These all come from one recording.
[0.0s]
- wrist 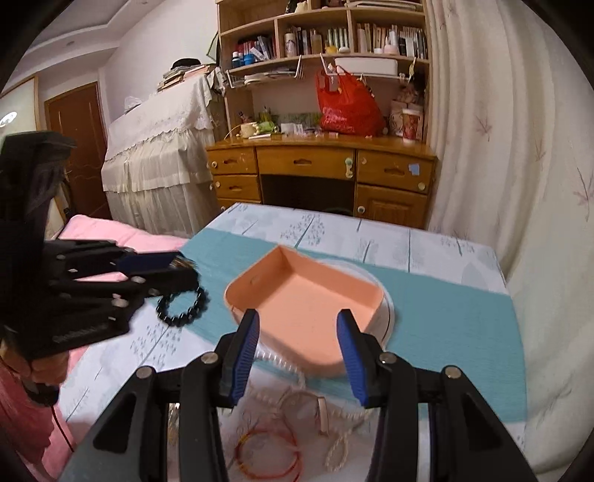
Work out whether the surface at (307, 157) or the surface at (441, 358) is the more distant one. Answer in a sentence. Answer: Of the surface at (307, 157) and the surface at (441, 358), the one with the larger depth is the surface at (307, 157).
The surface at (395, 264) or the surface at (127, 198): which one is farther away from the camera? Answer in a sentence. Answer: Comparing the surface at (395, 264) with the surface at (127, 198), the object at greater depth is the surface at (127, 198).
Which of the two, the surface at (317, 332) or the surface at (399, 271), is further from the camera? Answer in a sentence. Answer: Of the surface at (317, 332) and the surface at (399, 271), the more distant from the viewpoint is the surface at (399, 271).
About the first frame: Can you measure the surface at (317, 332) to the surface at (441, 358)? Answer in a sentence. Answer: A straight line from the surface at (317, 332) to the surface at (441, 358) would be 167 mm long.
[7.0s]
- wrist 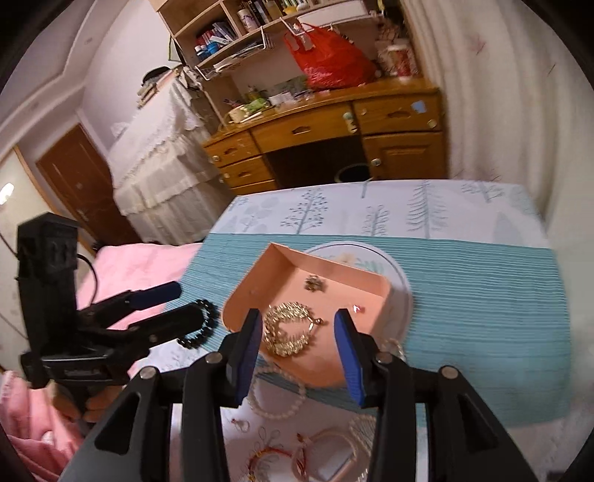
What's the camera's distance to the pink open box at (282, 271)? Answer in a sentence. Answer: Seen from the camera, the pink open box at (282, 271) lies at a depth of 327 mm.
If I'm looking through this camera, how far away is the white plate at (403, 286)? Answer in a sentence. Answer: The white plate at (403, 286) has a depth from the camera of 248 mm.
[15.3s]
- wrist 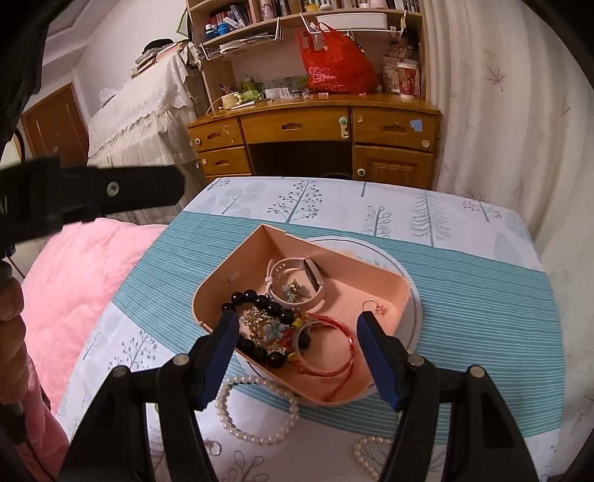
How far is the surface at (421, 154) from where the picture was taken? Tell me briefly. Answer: The surface at (421, 154) is at a depth of 733 mm.
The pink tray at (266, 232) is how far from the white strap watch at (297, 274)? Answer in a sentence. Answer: As the crow flies, the white strap watch at (297, 274) to the pink tray at (266, 232) is 62 mm.
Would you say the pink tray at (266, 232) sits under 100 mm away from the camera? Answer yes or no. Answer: No.
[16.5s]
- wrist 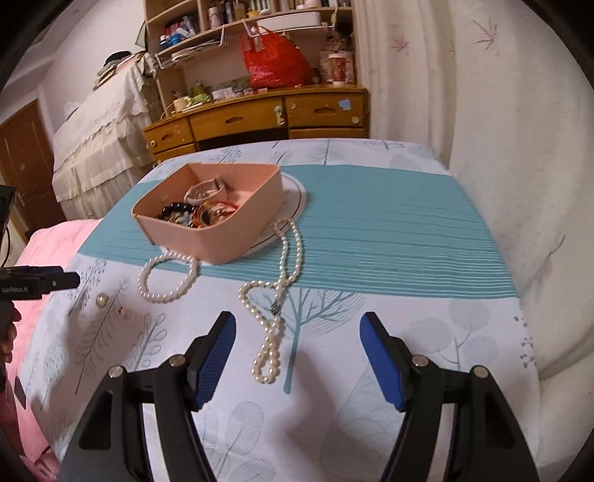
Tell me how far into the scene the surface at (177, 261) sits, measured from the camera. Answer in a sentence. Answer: The surface at (177, 261) lies at roughly 224 mm from the camera.
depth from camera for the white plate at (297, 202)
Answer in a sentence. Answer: In camera coordinates, the white plate at (297, 202) has a depth of 270 mm.
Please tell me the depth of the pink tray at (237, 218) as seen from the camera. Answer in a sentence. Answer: The estimated depth of the pink tray at (237, 218) from the camera is 194 mm.
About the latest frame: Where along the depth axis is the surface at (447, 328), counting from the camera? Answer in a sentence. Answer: Seen from the camera, the surface at (447, 328) lies at a depth of 140 mm.
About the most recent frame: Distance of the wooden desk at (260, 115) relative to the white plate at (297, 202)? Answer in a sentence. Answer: The straight-line distance between the white plate at (297, 202) and the wooden desk at (260, 115) is 831 mm.
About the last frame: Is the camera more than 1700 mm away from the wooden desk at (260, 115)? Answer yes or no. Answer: No.
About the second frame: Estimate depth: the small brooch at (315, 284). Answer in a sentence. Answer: The distance from the camera to the small brooch at (315, 284) is 292 mm.
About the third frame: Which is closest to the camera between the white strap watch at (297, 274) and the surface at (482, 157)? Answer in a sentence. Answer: Between the white strap watch at (297, 274) and the surface at (482, 157), the lens is nearest to the white strap watch at (297, 274).
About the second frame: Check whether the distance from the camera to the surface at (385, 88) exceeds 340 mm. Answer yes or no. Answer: Yes.
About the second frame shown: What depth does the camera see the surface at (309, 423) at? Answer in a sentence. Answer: Seen from the camera, the surface at (309, 423) lies at a depth of 187 mm.
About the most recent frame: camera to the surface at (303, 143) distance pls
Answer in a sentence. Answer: The distance from the camera to the surface at (303, 143) is 420 mm.
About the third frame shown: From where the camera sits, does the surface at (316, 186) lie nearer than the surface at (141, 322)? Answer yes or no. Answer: No.
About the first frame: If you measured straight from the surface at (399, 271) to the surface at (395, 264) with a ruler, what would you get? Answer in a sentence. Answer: Taking depth into account, the surface at (399, 271) and the surface at (395, 264) are 20 mm apart.
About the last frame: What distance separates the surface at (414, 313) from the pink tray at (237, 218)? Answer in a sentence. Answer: The surface at (414, 313) and the pink tray at (237, 218) are 167 mm apart.
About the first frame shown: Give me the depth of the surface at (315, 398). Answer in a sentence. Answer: Looking through the camera, the surface at (315, 398) is about 210 mm away.
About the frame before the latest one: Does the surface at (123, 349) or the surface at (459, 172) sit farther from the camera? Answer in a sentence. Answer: Of the surface at (123, 349) and the surface at (459, 172), the one farther from the camera is the surface at (459, 172).
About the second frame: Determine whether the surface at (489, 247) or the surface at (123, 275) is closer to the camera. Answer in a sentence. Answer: Of the surface at (489, 247) and the surface at (123, 275), the camera is closer to the surface at (489, 247).
